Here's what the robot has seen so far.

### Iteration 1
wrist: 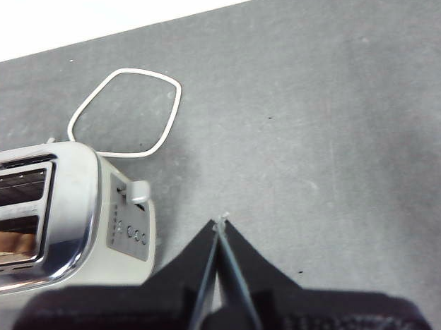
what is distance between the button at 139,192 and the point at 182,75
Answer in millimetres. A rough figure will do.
317 millimeters.
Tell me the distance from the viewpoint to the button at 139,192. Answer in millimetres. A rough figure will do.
353 millimeters.

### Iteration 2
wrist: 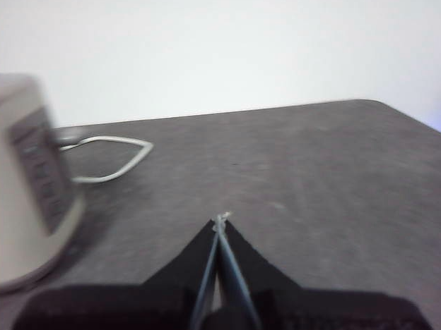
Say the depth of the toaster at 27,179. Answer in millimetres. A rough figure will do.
276 millimeters.
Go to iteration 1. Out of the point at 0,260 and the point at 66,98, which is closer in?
The point at 0,260.
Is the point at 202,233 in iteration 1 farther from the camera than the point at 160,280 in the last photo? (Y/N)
Y.
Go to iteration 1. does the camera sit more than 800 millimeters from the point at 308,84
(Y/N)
N.
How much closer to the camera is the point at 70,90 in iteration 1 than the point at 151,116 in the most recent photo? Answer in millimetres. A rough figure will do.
125 millimeters.
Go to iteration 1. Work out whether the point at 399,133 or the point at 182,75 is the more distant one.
The point at 182,75.
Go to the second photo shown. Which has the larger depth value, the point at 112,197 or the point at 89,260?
The point at 112,197.
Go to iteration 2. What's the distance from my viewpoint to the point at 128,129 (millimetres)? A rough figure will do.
704 millimeters.
